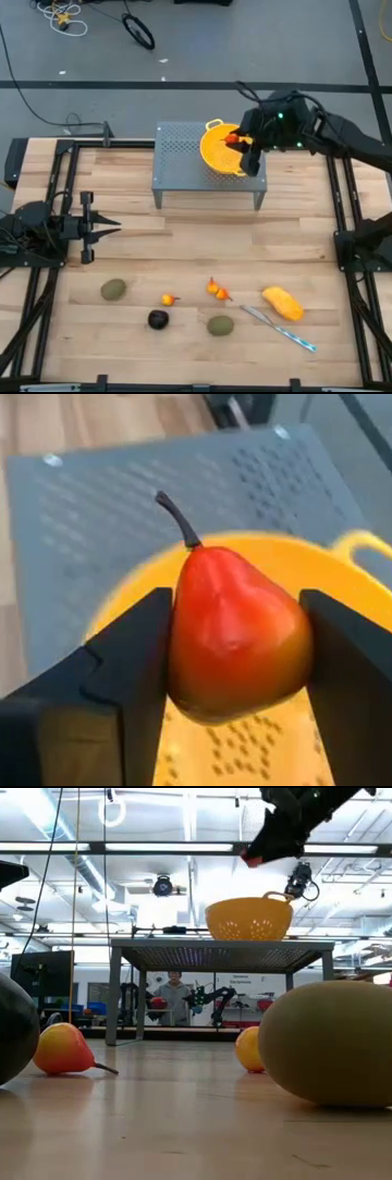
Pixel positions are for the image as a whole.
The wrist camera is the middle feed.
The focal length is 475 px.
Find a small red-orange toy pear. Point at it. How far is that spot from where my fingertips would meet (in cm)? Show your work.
Where the fingertips would meet: pixel (245, 608), depth ≈ 10.9 cm
Small red-orange toy pear: pixel (233, 631), depth ≈ 8.7 cm
Ahead = object depth - fingertip depth = 8.7 - 10.9 = -2.2 cm
Right of the fingertips ≈ -0.4 cm
Down from the fingertips ≈ 0.1 cm
Distance = √(ahead² + right² + down²) = √((-2.2)² + (-0.4)² + 0.1²) = 2.2 cm
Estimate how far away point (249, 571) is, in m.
0.10
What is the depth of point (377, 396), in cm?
215.2
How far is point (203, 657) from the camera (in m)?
0.09
